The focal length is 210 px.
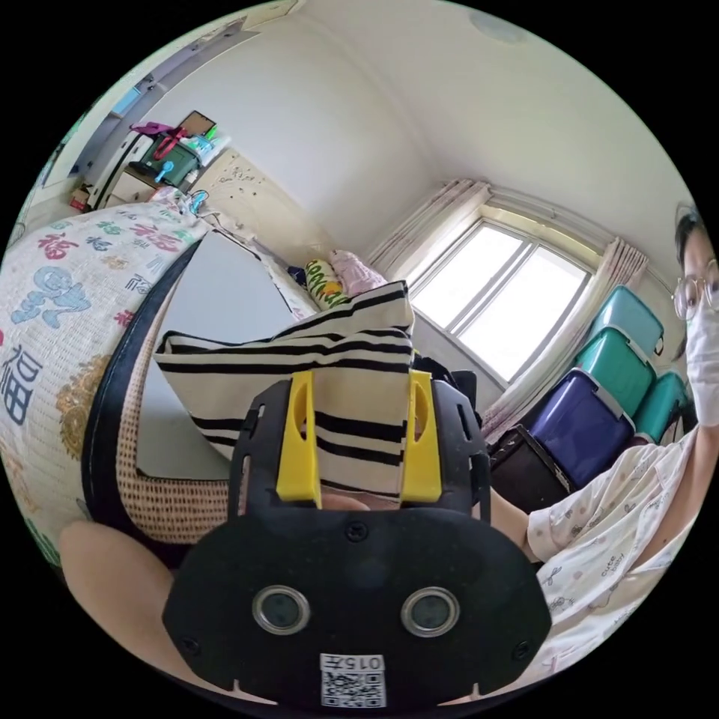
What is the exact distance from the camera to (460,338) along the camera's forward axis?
210.8 centimetres

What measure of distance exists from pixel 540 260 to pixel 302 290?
2.850 metres

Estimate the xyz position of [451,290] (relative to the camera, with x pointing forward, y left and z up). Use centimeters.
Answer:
(238.6, -109.9, 94.7)

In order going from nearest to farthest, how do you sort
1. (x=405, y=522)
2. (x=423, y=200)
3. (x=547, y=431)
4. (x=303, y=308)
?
(x=405, y=522) → (x=547, y=431) → (x=303, y=308) → (x=423, y=200)

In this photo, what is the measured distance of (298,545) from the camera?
0.136 ft

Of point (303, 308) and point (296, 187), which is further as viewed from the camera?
point (296, 187)

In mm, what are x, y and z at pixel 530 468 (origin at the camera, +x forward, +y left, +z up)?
(686, -740, -454)

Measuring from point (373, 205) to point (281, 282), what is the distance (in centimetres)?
206.8

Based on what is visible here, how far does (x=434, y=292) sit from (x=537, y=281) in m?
1.308

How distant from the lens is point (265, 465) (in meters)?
0.067

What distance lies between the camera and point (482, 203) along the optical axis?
211.5cm

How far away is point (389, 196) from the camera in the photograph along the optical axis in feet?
8.195

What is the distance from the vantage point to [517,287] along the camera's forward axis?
1914 mm

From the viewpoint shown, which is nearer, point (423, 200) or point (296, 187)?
point (296, 187)

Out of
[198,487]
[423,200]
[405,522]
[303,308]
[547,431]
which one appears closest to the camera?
[405,522]

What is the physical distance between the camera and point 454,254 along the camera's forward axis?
2481 mm

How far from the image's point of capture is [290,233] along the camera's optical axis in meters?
2.221

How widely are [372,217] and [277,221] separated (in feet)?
4.541

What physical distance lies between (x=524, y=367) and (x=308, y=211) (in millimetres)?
3018

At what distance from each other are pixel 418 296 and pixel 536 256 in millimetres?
1668

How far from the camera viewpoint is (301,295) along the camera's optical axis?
1794 mm

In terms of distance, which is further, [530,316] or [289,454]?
[530,316]

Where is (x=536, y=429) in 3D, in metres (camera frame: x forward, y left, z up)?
(0.840, -0.899, -0.330)
